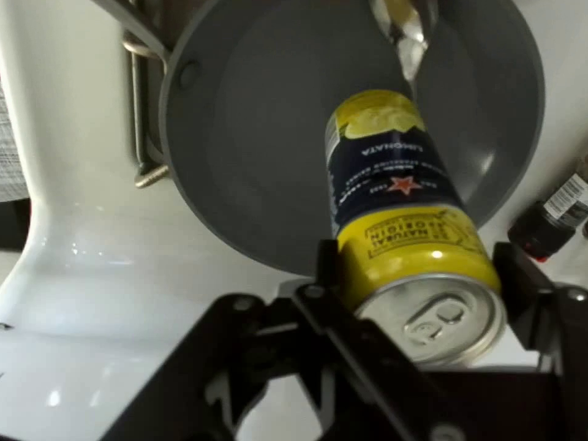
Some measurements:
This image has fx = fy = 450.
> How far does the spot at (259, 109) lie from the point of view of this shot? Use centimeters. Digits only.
27.1
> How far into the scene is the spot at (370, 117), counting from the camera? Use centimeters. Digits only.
20.9
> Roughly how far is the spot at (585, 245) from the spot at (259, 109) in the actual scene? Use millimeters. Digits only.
332
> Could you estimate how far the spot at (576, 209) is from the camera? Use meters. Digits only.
0.327
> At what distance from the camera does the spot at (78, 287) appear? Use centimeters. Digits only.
34.8
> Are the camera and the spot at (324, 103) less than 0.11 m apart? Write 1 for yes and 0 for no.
0
